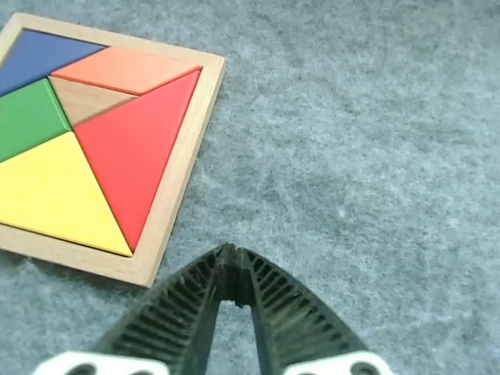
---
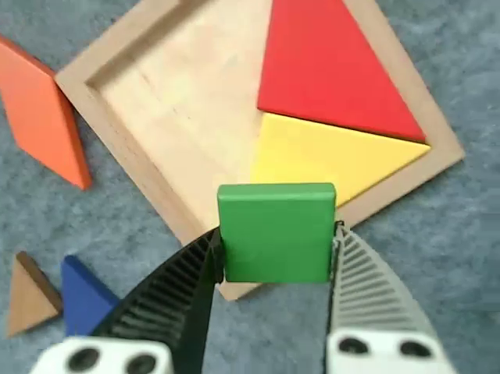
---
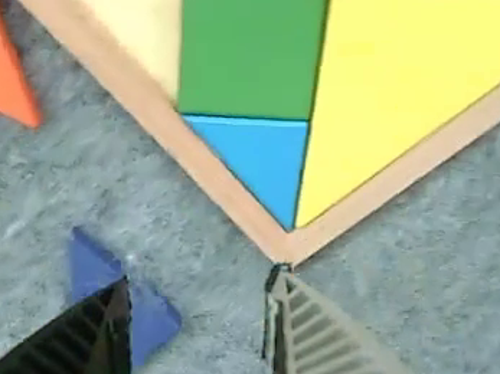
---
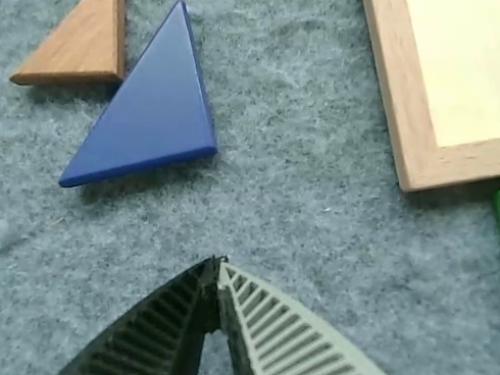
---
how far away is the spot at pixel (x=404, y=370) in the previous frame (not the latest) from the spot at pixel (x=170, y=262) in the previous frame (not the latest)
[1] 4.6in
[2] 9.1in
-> [1] 4.6in
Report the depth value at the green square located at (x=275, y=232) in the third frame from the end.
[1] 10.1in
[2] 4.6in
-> [2] 4.6in
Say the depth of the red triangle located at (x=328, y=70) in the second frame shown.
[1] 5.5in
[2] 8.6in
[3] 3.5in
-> [1] 5.5in
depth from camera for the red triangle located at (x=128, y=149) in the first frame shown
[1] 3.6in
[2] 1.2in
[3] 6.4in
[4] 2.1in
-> [3] 6.4in
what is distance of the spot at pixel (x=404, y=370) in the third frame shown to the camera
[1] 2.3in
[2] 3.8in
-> [2] 3.8in
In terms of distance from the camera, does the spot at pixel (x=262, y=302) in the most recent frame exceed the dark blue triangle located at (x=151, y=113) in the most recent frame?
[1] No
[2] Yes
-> [1] No
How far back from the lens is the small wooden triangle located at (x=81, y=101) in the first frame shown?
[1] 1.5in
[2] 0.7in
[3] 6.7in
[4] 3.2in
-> [3] 6.7in
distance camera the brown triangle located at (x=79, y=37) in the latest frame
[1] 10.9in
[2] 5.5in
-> [2] 5.5in
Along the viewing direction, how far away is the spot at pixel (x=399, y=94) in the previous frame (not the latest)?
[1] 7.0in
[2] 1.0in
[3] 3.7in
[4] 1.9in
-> [1] 7.0in
